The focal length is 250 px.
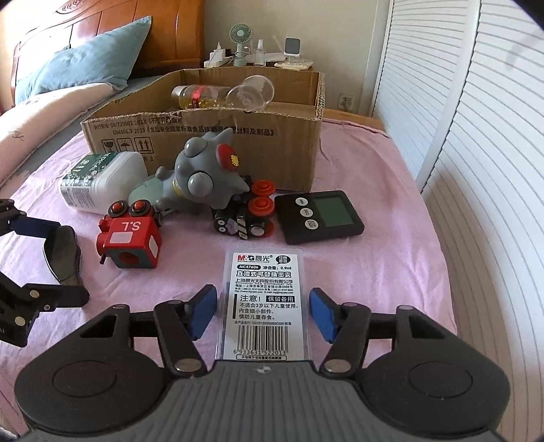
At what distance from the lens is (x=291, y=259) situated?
0.575 ft

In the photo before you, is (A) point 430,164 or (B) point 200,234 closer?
(B) point 200,234

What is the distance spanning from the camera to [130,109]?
0.918ft

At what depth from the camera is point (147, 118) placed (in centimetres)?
19.6

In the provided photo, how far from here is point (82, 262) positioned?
176 millimetres

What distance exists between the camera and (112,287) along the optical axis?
0.16 meters

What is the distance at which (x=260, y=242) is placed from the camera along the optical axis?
0.20 meters

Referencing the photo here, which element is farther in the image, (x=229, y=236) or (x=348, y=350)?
(x=229, y=236)

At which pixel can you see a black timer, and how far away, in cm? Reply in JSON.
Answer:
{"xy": [319, 216], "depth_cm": 20.8}

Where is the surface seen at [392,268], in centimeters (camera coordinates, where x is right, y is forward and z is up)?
(10.1, 18.0, -2.7)

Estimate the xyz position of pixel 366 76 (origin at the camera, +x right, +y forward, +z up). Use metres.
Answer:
(0.515, 1.020, 0.786)

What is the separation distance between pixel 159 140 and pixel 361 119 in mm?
344

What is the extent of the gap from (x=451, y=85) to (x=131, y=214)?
0.70m

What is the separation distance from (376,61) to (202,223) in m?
1.26

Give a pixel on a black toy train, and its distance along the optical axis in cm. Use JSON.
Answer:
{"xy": [243, 217], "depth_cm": 18.2}

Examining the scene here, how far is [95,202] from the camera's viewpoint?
0.636 ft

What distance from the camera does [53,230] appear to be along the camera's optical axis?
18.5 cm

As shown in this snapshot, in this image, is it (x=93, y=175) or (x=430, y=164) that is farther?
(x=430, y=164)

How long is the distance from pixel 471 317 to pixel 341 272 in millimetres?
333
